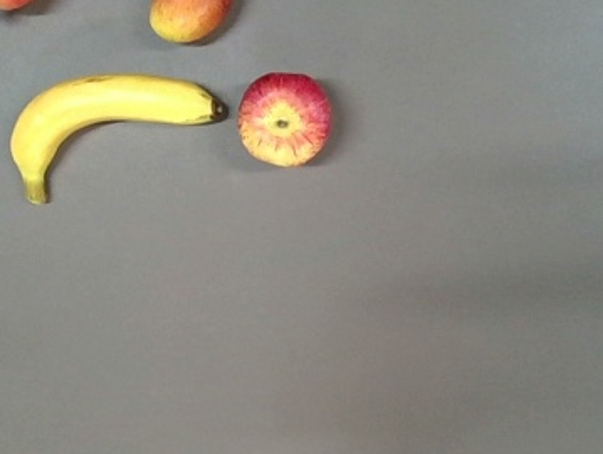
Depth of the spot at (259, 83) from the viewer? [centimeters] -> 51.4
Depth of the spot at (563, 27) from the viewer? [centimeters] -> 54.7
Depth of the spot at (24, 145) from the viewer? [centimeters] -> 55.8
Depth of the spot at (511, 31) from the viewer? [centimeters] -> 55.0
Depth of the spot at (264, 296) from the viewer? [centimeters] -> 59.7
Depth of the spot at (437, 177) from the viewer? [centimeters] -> 57.2
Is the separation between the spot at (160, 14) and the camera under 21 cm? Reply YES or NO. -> NO
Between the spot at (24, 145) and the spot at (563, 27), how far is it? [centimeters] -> 45.8
